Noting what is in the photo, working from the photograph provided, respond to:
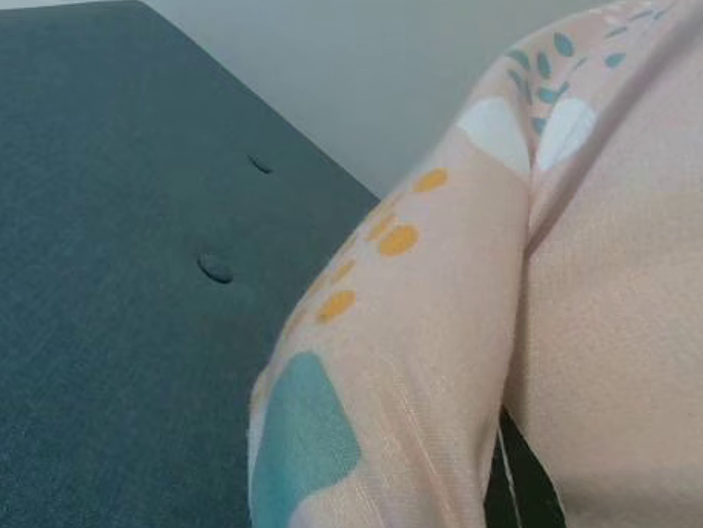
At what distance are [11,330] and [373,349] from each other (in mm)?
223

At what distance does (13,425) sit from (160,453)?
2.31 inches

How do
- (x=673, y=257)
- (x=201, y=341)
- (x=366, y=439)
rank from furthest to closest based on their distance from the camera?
1. (x=201, y=341)
2. (x=673, y=257)
3. (x=366, y=439)

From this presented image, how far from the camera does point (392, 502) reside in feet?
0.21

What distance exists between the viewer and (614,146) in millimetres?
123

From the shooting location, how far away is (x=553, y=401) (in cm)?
9.5

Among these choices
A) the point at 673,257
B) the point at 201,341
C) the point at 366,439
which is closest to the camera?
the point at 366,439

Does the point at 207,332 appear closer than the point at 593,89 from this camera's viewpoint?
No

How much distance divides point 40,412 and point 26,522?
0.154ft

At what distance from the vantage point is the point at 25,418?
22.2 centimetres

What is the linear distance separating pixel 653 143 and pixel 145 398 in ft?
0.75

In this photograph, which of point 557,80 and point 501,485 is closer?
point 501,485

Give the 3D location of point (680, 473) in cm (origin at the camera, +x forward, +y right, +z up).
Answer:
(7.8, 4.2, -2.7)

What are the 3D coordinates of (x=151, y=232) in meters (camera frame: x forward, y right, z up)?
(0.385, -0.122, 0.019)

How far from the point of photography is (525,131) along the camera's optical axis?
124 millimetres

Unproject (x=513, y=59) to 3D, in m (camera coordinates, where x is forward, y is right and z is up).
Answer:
(0.142, 0.036, 0.046)

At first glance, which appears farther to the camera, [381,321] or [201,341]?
[201,341]

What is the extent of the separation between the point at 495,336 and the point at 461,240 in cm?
1.8

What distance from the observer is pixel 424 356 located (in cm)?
7.6

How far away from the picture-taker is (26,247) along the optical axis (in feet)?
0.97

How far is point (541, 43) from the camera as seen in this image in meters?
0.15

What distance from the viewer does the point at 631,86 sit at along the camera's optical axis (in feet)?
0.42

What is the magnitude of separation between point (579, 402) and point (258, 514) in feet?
0.17
